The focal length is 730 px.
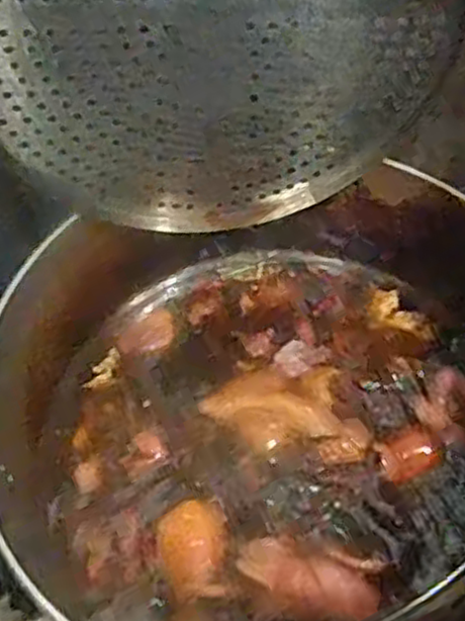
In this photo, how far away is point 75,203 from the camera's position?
0.73 m

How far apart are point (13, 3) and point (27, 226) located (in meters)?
0.30

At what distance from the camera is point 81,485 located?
786 mm

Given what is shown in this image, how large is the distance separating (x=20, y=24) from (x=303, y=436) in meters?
0.48

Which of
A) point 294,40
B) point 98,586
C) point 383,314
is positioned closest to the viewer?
point 294,40

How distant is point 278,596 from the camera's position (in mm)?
696

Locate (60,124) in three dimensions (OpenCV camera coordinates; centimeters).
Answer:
(-16.2, -17.3, 66.1)

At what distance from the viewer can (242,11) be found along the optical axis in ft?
1.99

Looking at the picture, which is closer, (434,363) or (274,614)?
(274,614)

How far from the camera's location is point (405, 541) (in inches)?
28.25

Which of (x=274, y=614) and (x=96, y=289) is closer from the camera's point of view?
(x=274, y=614)

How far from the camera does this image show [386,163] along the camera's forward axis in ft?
2.43

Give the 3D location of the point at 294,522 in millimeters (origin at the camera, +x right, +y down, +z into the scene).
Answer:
(59, 201, 739)

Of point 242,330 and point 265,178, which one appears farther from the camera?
point 242,330

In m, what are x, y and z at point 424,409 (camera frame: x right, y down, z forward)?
(0.196, 0.099, 0.772)

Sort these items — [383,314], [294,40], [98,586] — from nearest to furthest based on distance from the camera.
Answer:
1. [294,40]
2. [98,586]
3. [383,314]

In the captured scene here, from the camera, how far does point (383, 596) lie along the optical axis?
0.69 m

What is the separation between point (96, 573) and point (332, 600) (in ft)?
0.74

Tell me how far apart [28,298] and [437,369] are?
0.45 meters

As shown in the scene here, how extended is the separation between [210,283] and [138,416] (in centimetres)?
18.4

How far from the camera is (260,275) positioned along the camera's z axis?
892 mm

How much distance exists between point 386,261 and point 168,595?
410mm

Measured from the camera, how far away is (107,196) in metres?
0.72
